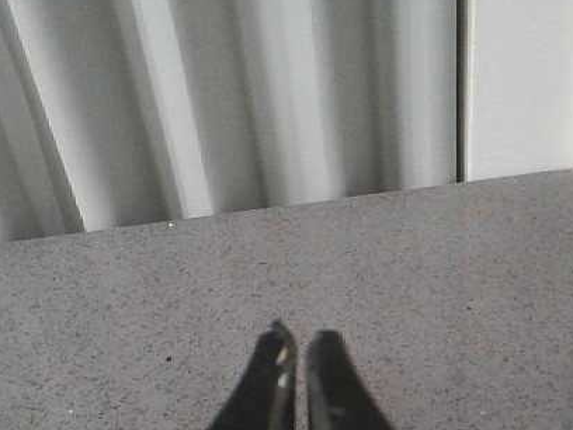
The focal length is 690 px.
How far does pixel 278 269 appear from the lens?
0.66 metres

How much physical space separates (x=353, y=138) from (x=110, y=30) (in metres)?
0.27

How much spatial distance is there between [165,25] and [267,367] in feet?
1.96

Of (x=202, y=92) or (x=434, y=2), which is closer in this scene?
(x=434, y=2)

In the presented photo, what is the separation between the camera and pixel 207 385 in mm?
547

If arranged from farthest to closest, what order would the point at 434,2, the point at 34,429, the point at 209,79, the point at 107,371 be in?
1. the point at 209,79
2. the point at 434,2
3. the point at 107,371
4. the point at 34,429

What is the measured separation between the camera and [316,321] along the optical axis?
591mm

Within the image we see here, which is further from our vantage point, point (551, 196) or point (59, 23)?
point (551, 196)

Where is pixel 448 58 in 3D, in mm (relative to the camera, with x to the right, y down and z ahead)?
(159, -154, 670)

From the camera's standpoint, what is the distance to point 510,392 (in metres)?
0.50

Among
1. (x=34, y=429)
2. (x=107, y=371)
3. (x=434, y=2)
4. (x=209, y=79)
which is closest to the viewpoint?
(x=34, y=429)

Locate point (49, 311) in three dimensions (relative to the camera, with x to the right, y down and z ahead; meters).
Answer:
(-0.222, 0.090, 0.653)

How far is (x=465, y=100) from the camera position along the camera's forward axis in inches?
27.49

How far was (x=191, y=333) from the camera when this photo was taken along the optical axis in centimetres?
59.9

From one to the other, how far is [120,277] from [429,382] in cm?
32.2

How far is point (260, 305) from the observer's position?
24.35 inches

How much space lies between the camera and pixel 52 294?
674 mm

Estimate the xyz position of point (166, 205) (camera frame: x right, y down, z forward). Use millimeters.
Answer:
(-137, -11, 788)

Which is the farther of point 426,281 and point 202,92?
point 202,92

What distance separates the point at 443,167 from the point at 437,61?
0.405 ft

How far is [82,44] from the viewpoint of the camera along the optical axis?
66.8 cm

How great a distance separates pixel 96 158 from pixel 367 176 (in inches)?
11.51

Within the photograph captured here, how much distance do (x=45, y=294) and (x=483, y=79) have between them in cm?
47.9
